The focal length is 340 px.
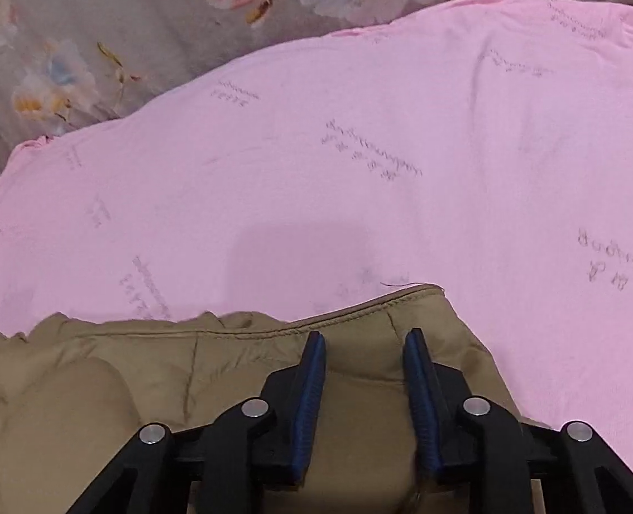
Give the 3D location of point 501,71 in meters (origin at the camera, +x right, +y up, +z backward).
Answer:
(0.189, 0.200, -0.289)

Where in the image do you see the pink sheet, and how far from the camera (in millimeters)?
[476,162], 223 millimeters

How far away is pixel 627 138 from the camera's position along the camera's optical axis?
0.190 metres

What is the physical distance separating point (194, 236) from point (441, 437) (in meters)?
0.256

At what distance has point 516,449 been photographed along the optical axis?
5.7 cm

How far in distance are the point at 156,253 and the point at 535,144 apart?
1.078ft

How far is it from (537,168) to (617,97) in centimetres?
18.1

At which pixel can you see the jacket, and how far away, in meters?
(142, 385), 0.178 meters

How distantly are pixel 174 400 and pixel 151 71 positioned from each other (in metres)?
0.571

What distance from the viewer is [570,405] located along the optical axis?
11.1 cm

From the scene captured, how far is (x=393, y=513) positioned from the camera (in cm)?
9.2

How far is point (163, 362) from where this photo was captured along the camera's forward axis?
0.602 feet

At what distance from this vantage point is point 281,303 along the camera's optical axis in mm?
202

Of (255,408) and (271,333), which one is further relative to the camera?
(271,333)

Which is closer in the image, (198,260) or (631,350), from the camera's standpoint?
(631,350)

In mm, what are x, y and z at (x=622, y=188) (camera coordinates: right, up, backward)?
(210, 49, -166)

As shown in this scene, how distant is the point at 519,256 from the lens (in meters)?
0.167

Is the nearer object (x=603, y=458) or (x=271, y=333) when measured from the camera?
(x=603, y=458)

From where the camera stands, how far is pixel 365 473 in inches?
3.97
